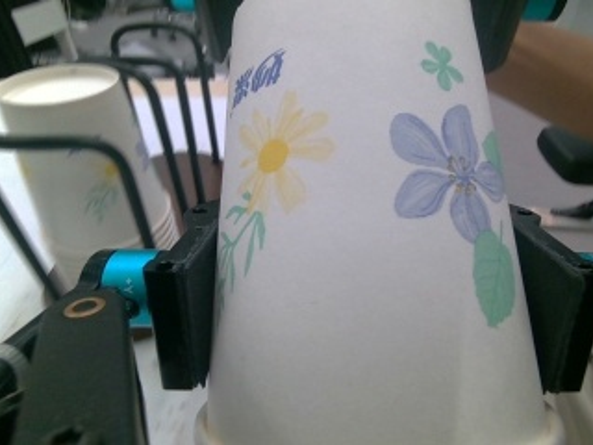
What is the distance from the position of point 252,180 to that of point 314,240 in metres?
0.02

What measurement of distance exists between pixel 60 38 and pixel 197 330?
9.895ft

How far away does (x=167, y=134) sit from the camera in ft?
0.82

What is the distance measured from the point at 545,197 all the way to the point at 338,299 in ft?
4.75

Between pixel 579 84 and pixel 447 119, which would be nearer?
pixel 447 119

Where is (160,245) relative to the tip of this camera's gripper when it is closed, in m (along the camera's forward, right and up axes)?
(0.132, -0.097, -0.006)

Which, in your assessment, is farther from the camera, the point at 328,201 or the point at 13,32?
the point at 13,32

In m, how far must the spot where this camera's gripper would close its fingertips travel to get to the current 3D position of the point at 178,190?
0.19

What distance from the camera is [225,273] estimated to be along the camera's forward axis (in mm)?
79

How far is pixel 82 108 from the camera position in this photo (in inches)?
7.38

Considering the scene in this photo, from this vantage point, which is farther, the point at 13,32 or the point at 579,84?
the point at 13,32

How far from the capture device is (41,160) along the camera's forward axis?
0.637 ft

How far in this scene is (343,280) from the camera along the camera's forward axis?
0.214 ft

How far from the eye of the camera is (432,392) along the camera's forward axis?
0.06 meters

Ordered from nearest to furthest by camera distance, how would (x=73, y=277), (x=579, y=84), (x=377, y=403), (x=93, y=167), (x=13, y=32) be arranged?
(x=377, y=403) → (x=93, y=167) → (x=73, y=277) → (x=579, y=84) → (x=13, y=32)

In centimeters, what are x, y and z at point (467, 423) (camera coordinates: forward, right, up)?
(6.0, 2.6, -3.1)

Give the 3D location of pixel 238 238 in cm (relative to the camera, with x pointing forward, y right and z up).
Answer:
(7.7, -1.1, -0.3)

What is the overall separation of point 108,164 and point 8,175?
0.26 metres

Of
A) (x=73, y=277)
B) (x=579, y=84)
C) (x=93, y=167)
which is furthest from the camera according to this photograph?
(x=579, y=84)

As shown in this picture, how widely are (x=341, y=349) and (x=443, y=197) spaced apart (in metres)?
0.03

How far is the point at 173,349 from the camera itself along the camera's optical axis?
7.6 centimetres

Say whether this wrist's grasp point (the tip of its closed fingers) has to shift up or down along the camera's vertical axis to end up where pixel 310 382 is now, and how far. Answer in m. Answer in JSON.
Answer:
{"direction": "down", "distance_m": 0.018}

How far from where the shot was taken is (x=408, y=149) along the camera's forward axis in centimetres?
7.1

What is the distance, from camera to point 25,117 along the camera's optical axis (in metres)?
0.18

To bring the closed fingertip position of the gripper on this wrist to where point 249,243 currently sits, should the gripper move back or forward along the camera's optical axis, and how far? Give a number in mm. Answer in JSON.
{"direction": "back", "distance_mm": 38}

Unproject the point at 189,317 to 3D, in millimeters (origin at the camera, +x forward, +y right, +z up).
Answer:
(75, -19, -17)

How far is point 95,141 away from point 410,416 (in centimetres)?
16.6
